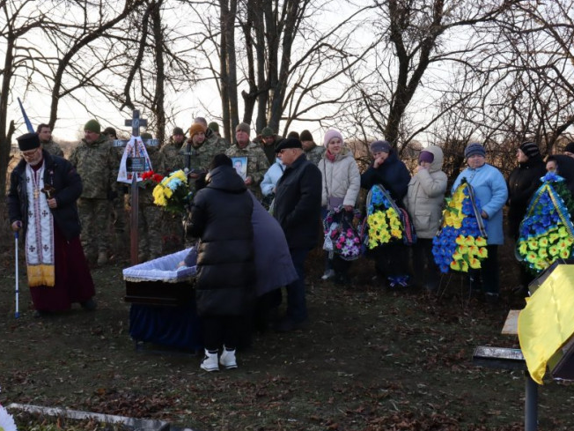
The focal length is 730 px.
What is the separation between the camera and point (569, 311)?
11.7 feet

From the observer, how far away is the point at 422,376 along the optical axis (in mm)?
6280

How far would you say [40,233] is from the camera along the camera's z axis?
7998 millimetres

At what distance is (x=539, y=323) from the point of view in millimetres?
3941

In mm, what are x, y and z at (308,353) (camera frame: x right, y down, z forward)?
(203, 1303, 6867)

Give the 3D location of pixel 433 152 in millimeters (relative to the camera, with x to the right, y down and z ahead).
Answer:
(1772, -767, 8848)

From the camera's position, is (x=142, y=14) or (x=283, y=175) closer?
(x=283, y=175)

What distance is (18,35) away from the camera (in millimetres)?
14672

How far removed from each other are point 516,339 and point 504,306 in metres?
1.29

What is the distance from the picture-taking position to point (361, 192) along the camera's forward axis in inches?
410

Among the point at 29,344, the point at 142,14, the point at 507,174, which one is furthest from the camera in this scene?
the point at 142,14

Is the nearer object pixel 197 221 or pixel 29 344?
pixel 197 221

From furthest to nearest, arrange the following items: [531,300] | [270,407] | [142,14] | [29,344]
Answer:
1. [142,14]
2. [29,344]
3. [270,407]
4. [531,300]

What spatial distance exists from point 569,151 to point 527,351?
18.6 feet

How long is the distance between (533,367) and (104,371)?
158 inches

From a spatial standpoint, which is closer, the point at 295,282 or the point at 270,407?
the point at 270,407

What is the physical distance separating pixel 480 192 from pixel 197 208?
12.3 feet

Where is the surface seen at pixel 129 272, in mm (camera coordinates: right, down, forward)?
(-1437, 523, 6612)

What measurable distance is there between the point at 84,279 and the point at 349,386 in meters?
3.68

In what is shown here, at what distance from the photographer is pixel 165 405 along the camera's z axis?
17.8 feet

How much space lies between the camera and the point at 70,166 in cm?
818

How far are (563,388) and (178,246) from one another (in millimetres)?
6782

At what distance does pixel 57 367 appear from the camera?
6.46 m
